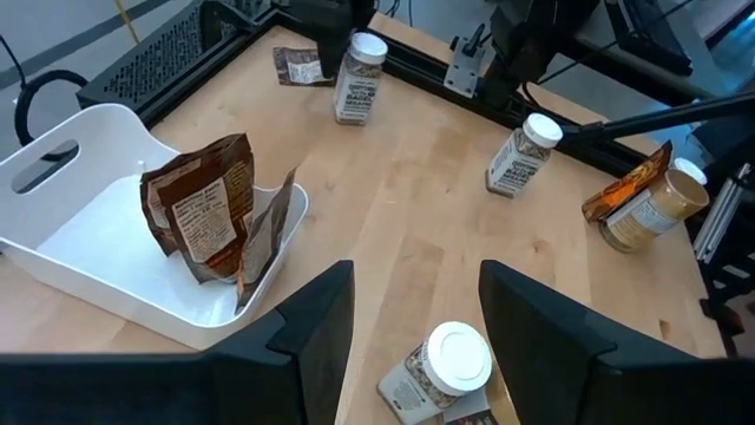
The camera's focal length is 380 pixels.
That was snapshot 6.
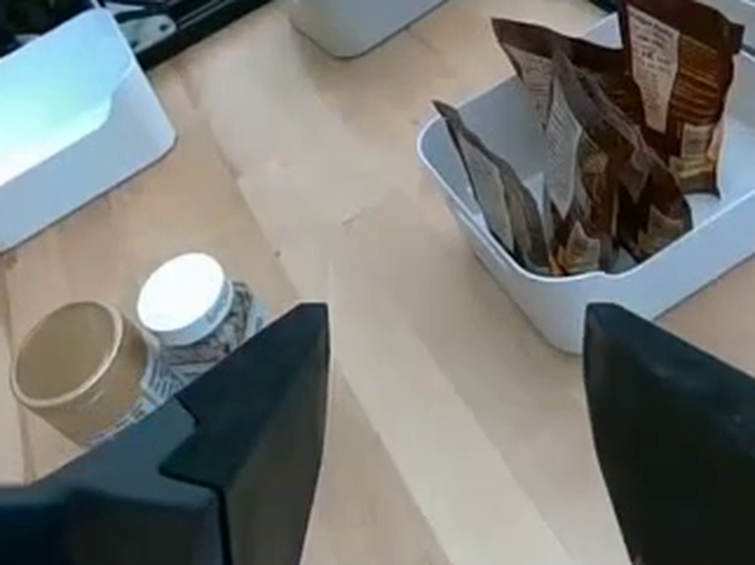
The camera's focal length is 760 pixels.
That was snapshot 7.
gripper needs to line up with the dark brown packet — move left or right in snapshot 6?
left
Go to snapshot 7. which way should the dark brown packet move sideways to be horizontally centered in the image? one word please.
left
